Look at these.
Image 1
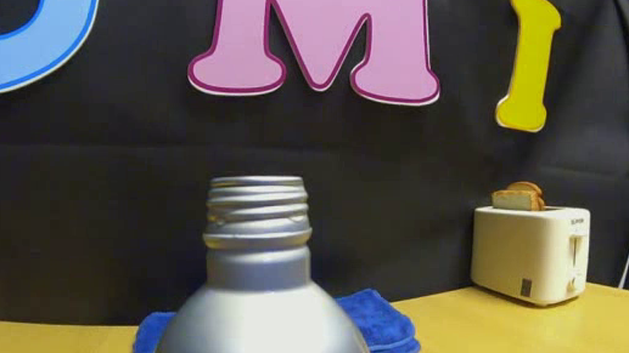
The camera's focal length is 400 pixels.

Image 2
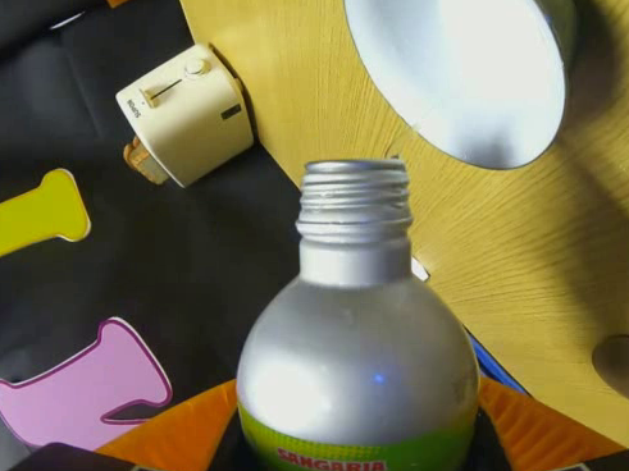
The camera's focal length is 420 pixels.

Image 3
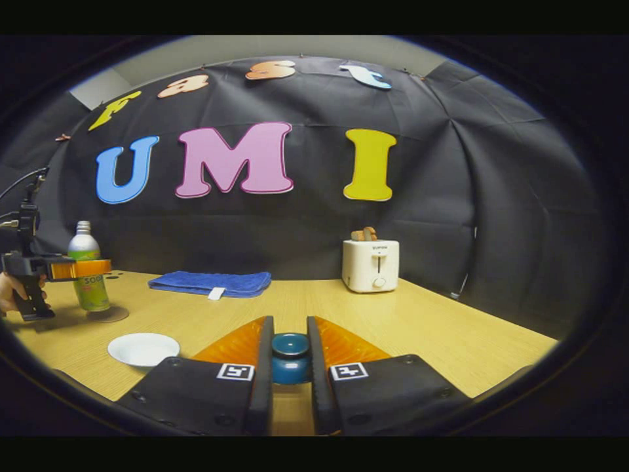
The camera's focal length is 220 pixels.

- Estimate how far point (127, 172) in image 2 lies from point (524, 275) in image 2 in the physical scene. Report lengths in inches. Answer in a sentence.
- It's about 22.7 inches.
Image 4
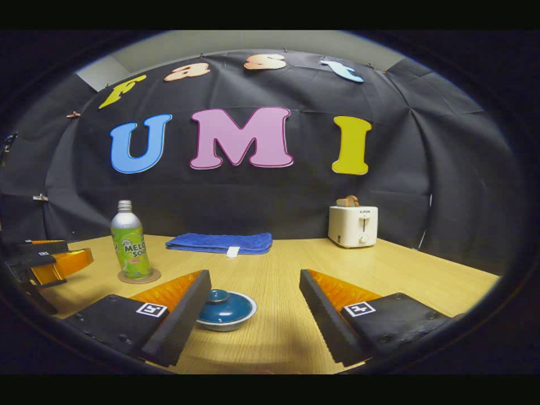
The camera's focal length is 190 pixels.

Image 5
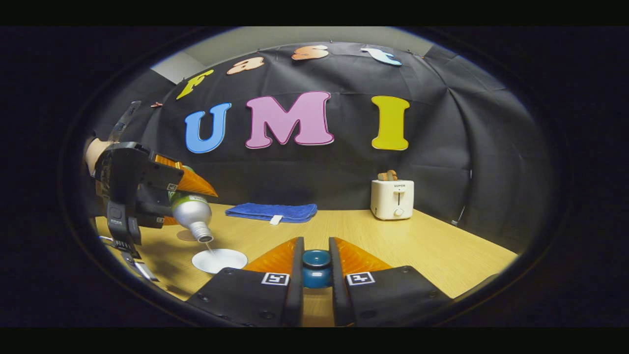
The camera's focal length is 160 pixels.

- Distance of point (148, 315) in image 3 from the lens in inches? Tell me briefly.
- 11.2 inches.
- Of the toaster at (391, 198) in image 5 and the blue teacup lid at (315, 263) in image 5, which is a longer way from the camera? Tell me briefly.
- The toaster, by depth.
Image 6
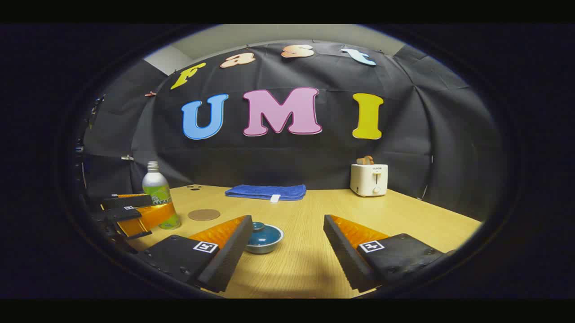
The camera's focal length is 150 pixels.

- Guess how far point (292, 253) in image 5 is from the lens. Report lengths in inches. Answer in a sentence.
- It's about 4.2 inches away.
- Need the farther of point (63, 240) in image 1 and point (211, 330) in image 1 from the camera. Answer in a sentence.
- Point (63, 240) in image 1, it's more distant.
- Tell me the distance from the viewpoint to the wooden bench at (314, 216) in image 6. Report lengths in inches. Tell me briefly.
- About 15.3 inches.
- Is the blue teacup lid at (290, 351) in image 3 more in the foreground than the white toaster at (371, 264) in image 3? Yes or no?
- Yes
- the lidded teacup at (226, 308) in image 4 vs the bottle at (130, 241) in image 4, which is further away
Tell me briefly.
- The bottle, I'd say.
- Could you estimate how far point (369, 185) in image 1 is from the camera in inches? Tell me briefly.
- About 20.3 inches.
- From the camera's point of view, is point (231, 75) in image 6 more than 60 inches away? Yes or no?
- No
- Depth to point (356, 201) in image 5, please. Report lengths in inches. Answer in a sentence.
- I'd say 26.8 inches.
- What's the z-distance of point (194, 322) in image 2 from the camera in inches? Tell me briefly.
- Estimated at 20.2 inches.
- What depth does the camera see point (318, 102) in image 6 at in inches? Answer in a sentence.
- It's roughly 24.1 inches from the lens.
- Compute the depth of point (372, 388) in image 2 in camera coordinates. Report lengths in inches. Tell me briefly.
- Depth: 2.9 inches.
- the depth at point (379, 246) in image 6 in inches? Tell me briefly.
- About 2.5 inches.
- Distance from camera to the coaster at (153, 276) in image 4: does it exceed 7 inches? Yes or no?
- Yes
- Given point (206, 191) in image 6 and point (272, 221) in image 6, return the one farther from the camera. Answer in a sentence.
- Point (206, 191) in image 6 is farther.
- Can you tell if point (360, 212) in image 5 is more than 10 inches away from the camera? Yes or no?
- Yes
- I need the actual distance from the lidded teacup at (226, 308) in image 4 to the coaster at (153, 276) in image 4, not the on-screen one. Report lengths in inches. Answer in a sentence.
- That's roughly 9.4 inches.
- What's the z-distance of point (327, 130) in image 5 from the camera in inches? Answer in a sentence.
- Its depth is about 23.5 inches.
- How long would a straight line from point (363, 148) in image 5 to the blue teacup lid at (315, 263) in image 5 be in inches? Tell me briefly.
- Best guess: 23.1 inches.
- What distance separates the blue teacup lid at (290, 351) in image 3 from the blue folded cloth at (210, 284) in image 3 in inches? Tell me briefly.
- About 20.6 inches, straight-line.
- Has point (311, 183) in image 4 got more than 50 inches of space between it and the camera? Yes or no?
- No
